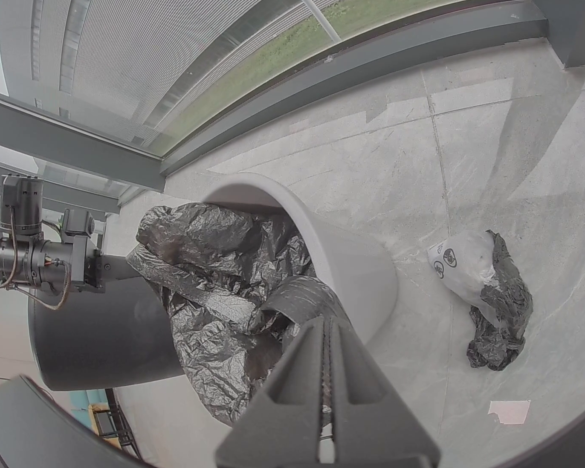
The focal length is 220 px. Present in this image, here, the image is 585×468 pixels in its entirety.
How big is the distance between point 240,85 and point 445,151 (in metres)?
0.542

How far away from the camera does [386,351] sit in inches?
12.35

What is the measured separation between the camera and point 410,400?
10.89 inches

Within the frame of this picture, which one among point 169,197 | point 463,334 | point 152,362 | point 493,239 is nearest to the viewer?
point 493,239

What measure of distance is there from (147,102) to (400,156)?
783 mm

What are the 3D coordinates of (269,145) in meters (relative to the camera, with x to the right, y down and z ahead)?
(-0.062, -0.223, 0.541)

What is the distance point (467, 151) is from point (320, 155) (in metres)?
0.275

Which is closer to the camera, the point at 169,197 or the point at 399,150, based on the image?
the point at 399,150

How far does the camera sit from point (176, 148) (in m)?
0.888

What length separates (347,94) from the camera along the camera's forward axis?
40.2 centimetres

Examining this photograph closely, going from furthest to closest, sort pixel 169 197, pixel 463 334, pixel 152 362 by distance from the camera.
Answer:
pixel 169 197 → pixel 152 362 → pixel 463 334

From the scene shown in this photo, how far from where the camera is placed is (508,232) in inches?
8.43

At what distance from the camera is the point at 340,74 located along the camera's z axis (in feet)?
1.208

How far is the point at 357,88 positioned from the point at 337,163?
0.173 metres

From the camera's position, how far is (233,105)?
60.5 centimetres

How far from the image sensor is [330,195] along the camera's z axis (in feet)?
1.342

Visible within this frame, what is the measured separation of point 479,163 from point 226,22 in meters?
0.544

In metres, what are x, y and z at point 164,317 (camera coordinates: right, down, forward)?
(-0.285, 0.189, 0.455)

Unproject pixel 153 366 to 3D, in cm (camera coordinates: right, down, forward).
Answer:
(-31.5, 30.0, 42.8)

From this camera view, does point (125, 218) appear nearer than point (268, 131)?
No

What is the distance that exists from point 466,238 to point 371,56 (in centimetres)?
36.9

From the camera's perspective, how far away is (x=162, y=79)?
49.2 centimetres
